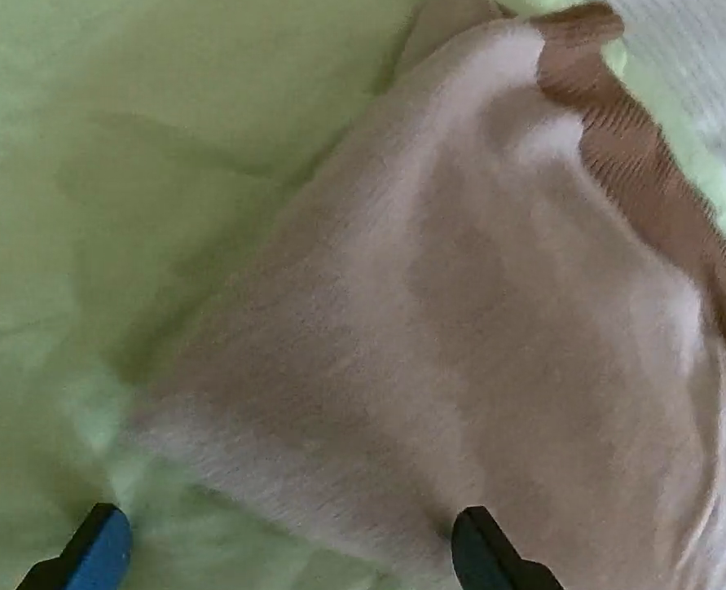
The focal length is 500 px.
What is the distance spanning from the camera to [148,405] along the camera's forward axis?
0.100m

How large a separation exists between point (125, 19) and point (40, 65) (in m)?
0.031

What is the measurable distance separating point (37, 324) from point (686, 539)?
9.83 inches

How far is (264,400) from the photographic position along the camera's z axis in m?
0.110

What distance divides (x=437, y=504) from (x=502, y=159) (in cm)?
12.0

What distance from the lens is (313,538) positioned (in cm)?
10.9

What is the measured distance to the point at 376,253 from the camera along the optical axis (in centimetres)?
13.1

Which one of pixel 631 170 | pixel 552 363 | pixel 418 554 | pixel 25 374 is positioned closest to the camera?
pixel 25 374

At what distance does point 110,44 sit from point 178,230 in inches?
2.56

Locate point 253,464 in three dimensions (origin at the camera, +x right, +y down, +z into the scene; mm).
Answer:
(-24, 38, 107)

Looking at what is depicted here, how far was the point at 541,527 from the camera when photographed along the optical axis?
13.8 cm

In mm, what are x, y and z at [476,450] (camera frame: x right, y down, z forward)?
(32, 42, 134)

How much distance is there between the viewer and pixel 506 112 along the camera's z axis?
182mm

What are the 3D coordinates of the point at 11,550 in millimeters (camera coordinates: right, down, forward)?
(-71, 50, 74)

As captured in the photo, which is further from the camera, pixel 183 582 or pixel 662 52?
pixel 662 52

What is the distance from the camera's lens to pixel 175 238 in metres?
0.116

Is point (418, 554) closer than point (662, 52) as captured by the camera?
Yes

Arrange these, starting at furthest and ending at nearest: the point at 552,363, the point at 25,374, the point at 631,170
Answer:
the point at 631,170 > the point at 552,363 > the point at 25,374

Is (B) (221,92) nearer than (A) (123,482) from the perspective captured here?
No

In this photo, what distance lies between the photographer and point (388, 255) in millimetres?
134

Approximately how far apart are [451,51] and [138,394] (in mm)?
154

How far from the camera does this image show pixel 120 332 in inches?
4.03

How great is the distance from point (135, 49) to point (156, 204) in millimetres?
54
